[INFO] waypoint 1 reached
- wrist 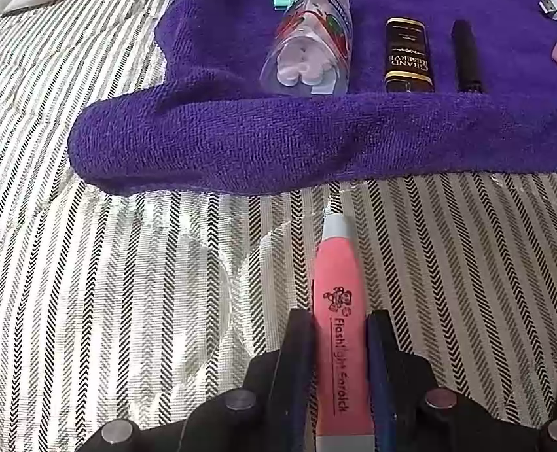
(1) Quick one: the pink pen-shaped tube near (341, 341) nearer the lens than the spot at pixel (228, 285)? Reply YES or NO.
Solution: YES
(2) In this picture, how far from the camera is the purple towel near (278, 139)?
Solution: 5.1 inches
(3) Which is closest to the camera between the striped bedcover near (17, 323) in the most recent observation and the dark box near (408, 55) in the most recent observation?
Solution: the striped bedcover
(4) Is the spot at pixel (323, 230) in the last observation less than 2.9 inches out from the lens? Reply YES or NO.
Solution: NO
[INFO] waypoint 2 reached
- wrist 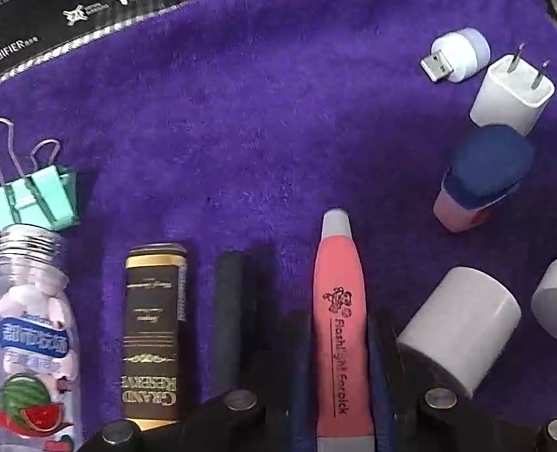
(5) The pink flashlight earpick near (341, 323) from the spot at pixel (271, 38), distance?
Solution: 5.5 inches
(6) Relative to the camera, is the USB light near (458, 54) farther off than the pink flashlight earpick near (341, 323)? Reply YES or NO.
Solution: YES
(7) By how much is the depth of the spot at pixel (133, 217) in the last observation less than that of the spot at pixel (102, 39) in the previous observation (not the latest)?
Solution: 3.1 inches
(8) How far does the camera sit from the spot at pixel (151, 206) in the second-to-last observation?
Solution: 6.2 inches
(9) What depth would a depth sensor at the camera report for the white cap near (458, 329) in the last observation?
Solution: 3.9 inches
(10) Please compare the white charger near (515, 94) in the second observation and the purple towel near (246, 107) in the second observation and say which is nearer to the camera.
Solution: the white charger
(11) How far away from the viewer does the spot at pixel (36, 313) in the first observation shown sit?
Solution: 5.3 inches
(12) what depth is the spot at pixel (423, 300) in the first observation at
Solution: 5.2 inches
